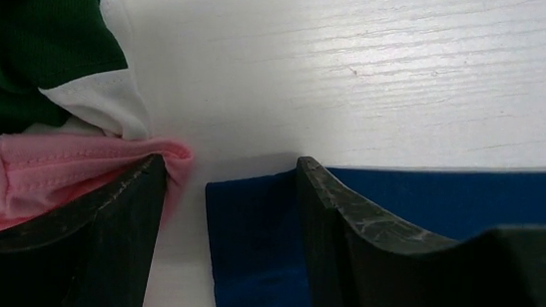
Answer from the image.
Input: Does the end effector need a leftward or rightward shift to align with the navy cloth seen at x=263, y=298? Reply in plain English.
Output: Relative to the gripper, the navy cloth seen at x=263, y=298 is on the right.
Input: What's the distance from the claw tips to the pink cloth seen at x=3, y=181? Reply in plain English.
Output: Straight-line range from the fingertips to the pink cloth seen at x=3, y=181: 7.4 cm.
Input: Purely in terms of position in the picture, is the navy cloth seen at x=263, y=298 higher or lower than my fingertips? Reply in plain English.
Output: In the picture, the navy cloth seen at x=263, y=298 appears lower than the fingertips.
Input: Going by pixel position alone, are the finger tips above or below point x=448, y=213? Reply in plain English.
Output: The finger tips appear above point x=448, y=213 in the picture.
